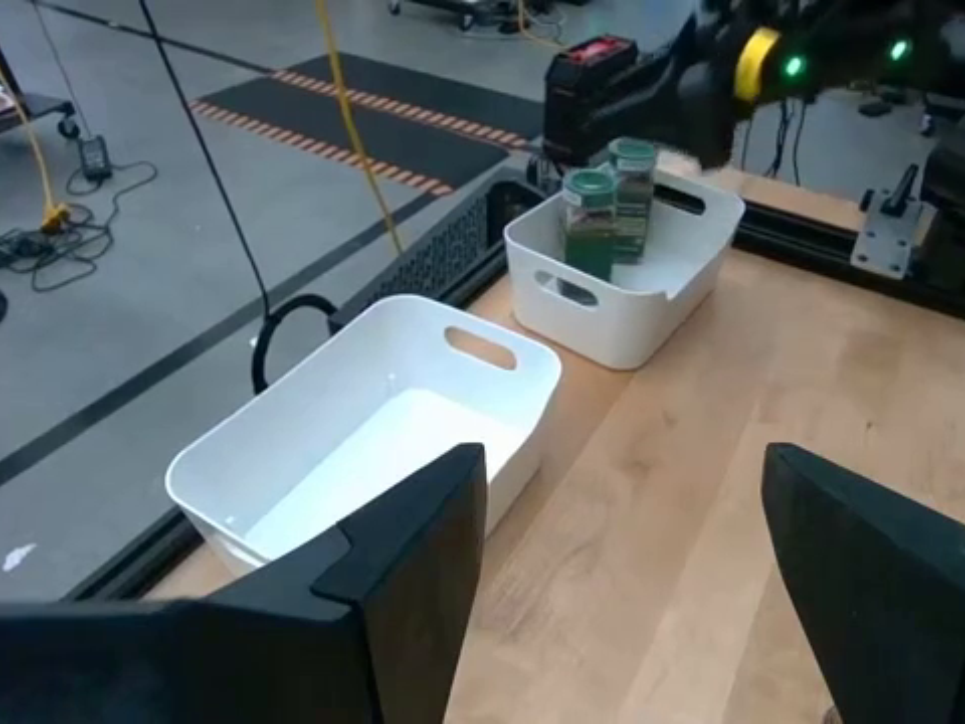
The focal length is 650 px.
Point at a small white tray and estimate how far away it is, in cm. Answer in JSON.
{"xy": [389, 395], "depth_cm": 47.1}
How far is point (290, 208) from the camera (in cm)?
230.4
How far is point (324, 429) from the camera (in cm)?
42.0
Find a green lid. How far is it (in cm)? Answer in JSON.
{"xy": [590, 182], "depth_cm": 51.8}
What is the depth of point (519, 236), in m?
0.525
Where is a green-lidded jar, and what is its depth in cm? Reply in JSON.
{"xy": [590, 232], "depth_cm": 52.3}
